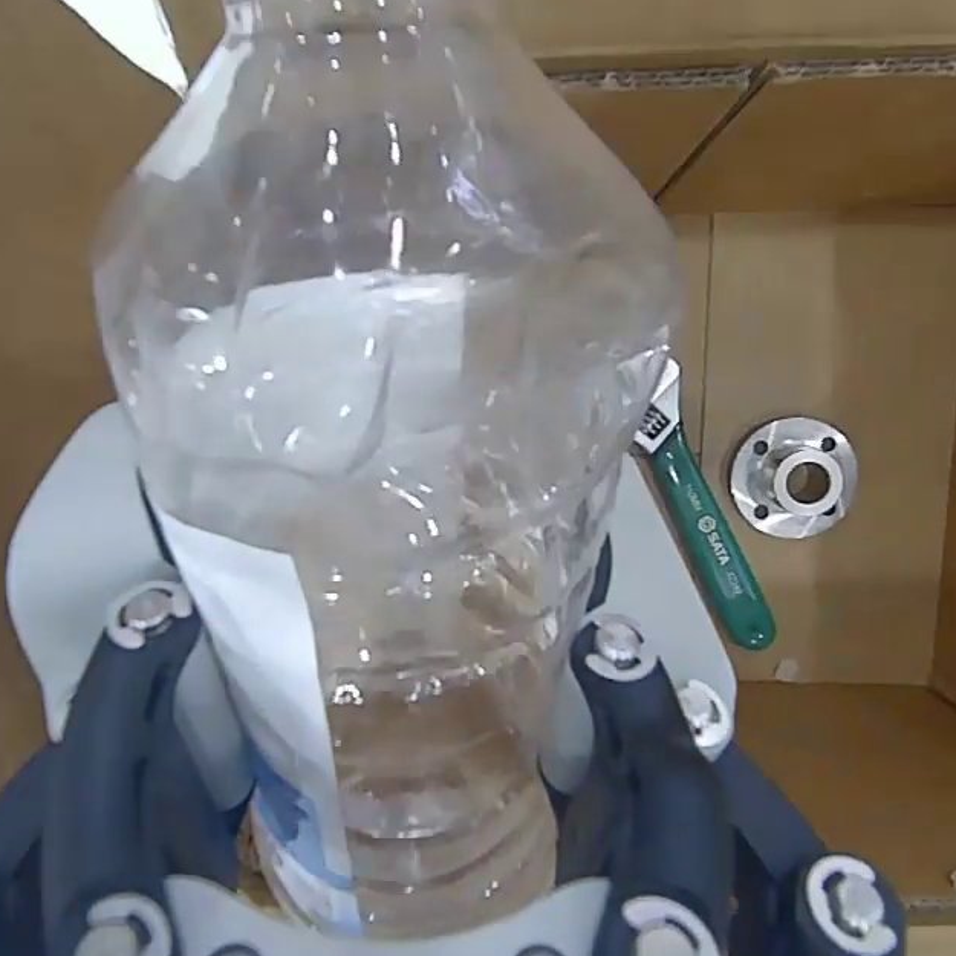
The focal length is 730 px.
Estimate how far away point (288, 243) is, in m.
0.075
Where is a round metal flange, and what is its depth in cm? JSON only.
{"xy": [791, 478], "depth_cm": 31.0}
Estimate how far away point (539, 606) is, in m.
0.091
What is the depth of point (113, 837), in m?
0.069
